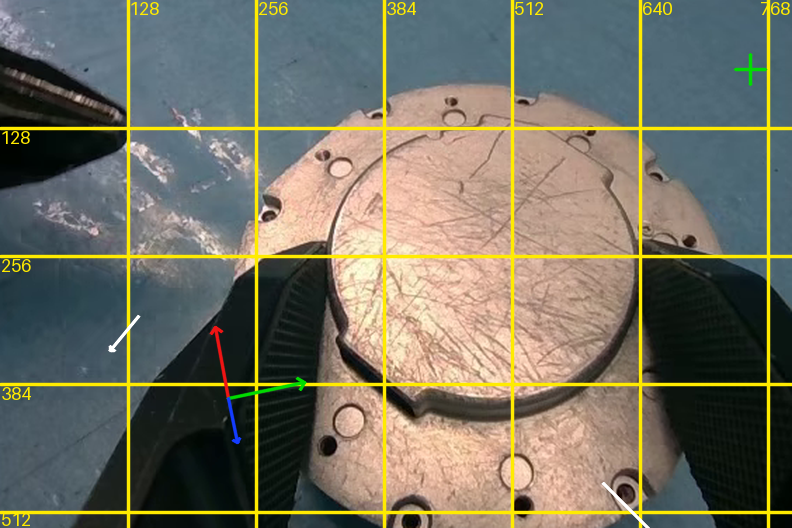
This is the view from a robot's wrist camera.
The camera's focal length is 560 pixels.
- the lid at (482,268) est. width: 5.4 cm
